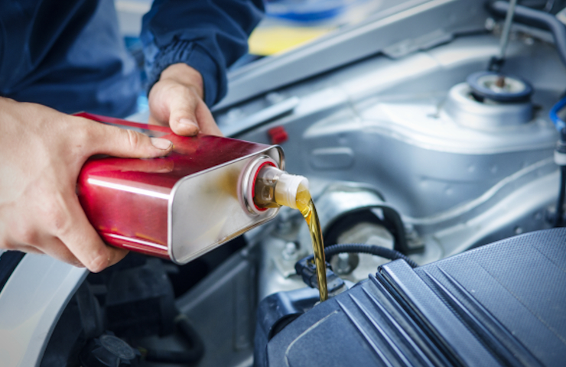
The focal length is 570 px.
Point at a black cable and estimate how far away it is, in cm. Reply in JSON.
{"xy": [366, 251], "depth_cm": 53.4}
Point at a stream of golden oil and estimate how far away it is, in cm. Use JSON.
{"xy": [314, 236], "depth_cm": 47.6}
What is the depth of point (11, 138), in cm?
43.7
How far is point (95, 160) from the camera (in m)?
0.448
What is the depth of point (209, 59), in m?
0.691
